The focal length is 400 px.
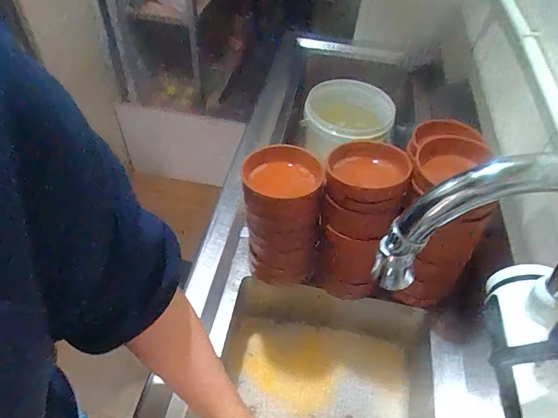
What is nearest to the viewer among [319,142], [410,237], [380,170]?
[410,237]

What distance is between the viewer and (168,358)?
390 mm

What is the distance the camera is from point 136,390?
3.946 feet

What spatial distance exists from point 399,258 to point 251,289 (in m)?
0.57

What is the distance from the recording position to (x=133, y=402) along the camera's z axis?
3.986ft

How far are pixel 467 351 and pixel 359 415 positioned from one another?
0.720ft

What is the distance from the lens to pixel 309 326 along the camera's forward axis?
2.574ft

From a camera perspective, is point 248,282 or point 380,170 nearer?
point 380,170

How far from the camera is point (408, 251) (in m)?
0.25

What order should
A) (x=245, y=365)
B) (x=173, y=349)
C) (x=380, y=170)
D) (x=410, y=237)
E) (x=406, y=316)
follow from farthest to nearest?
(x=245, y=365), (x=406, y=316), (x=380, y=170), (x=173, y=349), (x=410, y=237)

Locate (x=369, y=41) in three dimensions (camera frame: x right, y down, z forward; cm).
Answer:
(25.1, -46.4, 111.4)

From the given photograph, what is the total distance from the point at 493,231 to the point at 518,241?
0.15m

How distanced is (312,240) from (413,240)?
0.37m

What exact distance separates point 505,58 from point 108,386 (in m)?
1.39

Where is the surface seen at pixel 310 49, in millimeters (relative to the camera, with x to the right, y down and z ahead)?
(101, -502, 1268)

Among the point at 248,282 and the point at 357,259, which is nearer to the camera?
the point at 357,259

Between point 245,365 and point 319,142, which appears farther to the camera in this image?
point 319,142

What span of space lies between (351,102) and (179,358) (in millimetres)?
954

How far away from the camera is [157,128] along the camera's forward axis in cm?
101.3

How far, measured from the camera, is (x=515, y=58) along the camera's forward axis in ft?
3.03

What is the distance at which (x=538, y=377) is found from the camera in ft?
0.96

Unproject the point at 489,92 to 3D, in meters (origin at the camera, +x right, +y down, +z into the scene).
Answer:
(0.588, -0.325, 1.123)

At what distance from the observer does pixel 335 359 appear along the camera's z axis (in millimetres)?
758
